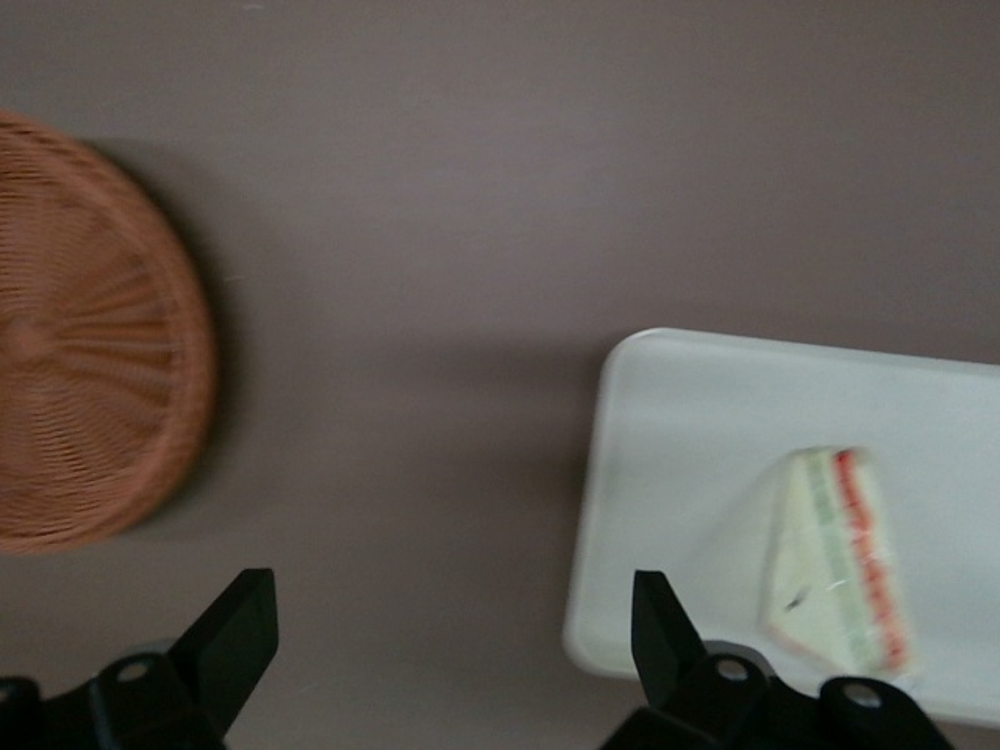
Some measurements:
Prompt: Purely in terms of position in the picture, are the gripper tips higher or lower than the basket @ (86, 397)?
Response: Lower

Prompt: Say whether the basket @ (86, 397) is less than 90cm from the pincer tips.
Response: Yes

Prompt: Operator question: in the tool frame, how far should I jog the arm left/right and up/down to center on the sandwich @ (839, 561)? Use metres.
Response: 0.246m right; 0.112m down

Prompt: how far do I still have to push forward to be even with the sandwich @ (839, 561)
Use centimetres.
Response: 23.7cm

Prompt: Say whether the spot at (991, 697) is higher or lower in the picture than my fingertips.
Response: Lower

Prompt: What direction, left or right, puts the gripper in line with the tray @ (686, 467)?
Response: Right

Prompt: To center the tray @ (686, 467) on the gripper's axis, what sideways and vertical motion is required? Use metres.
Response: 0.143m right; 0.051m down

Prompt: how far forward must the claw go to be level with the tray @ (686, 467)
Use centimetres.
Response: 25.9cm

